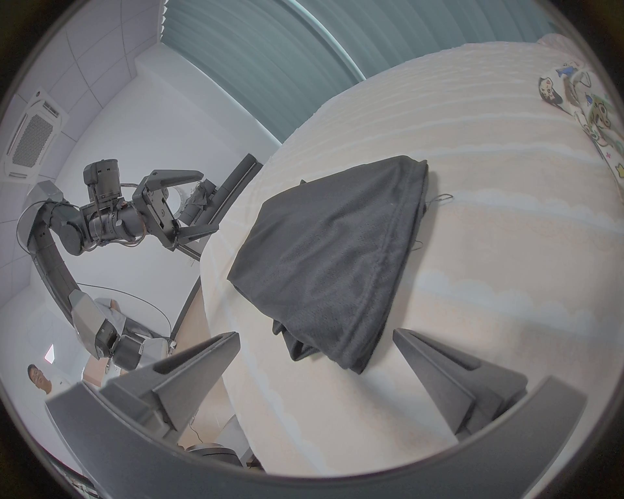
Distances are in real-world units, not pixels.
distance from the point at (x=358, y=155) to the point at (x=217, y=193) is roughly 85.1 in
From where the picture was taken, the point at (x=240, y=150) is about 80.7 in away.
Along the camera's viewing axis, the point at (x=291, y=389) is 4.6 in out.
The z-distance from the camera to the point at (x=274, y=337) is 6.5 in.
